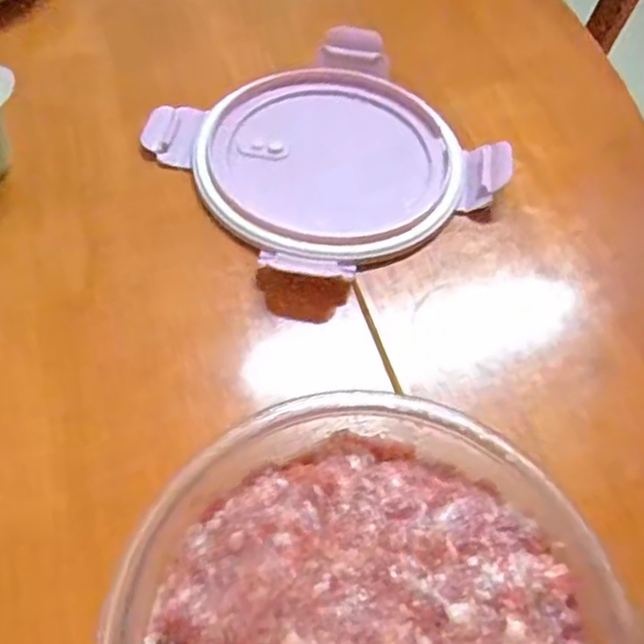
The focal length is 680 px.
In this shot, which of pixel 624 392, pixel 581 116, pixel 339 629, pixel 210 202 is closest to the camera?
pixel 339 629

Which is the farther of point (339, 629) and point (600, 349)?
point (600, 349)

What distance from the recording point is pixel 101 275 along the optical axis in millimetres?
371

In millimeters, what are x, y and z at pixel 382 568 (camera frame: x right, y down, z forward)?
(21, 84, 231)

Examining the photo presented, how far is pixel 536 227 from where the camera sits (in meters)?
0.416

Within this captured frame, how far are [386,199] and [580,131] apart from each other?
6.09 inches

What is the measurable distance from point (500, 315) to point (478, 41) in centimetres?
25.0

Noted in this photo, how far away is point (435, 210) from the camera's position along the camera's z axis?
408mm

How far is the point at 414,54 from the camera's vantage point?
1.647 ft

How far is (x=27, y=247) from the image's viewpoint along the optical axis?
0.375 m

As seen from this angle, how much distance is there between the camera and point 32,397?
1.061 feet

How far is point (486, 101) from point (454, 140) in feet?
0.233

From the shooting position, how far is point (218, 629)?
0.223 m

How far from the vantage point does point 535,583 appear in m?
0.235

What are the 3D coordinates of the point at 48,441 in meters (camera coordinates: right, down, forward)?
(-0.126, 0.055, 0.311)

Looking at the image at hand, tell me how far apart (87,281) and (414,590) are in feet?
0.787

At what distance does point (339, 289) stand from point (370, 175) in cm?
9.8

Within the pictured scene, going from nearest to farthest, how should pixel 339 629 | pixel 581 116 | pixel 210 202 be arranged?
pixel 339 629
pixel 210 202
pixel 581 116

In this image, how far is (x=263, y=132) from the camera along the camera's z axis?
1.438ft

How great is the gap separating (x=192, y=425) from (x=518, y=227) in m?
0.231

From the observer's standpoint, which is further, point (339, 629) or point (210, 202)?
point (210, 202)

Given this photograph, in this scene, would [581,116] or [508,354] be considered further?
[581,116]

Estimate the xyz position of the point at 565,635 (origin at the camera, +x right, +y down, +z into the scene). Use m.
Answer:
(0.082, 0.105, 0.227)
